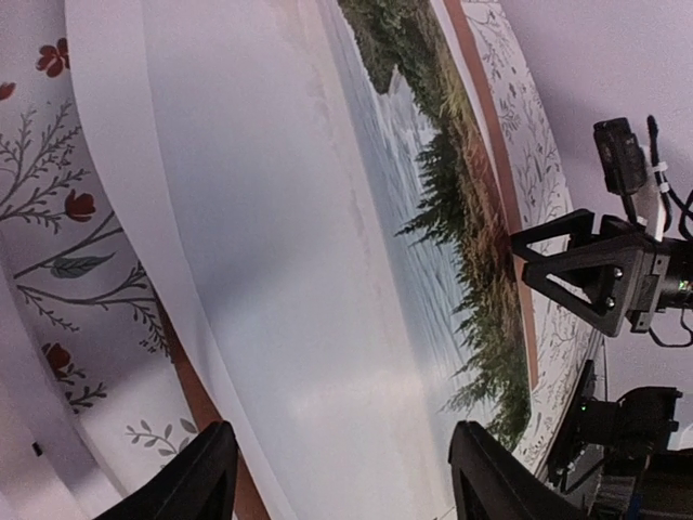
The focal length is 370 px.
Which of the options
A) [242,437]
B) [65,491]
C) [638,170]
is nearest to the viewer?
[65,491]

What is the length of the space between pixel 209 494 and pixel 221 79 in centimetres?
15.1

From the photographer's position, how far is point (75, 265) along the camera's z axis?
0.335 feet

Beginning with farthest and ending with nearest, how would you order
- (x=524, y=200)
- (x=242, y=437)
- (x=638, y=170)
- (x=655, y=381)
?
(x=655, y=381) > (x=524, y=200) > (x=638, y=170) > (x=242, y=437)

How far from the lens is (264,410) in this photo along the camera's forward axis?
143mm

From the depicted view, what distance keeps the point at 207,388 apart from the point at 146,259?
0.053 metres

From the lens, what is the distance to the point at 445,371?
0.220m

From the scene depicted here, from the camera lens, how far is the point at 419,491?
0.659 feet

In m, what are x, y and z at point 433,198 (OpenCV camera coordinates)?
(0.056, -0.035, 0.224)

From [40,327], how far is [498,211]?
0.300 m

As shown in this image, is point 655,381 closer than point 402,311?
No

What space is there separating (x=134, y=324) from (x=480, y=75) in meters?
0.326

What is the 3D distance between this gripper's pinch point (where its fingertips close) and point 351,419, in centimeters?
8.2

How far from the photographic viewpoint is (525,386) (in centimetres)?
30.3

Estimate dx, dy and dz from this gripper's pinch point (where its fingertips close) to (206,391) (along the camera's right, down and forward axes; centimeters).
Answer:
(-5.3, 0.0, 3.5)

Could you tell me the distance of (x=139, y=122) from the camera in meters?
0.118

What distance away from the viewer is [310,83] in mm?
170

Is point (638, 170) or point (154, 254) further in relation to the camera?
point (638, 170)

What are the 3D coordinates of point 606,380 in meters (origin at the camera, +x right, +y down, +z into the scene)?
(0.528, 0.252, 0.581)

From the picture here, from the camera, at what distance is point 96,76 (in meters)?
0.107

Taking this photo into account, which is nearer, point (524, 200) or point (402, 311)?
point (402, 311)

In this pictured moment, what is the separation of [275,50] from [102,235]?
11.7cm

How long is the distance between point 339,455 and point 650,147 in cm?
27.7

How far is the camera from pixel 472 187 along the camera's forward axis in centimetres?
25.6

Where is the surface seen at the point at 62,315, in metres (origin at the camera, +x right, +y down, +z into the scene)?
(-0.094, 0.020, 0.098)

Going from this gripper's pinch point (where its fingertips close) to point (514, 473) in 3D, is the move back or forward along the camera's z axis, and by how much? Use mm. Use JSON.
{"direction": "back", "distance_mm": 31}

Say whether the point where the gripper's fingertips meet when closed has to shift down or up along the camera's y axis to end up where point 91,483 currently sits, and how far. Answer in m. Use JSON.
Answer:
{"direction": "down", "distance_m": 0.031}
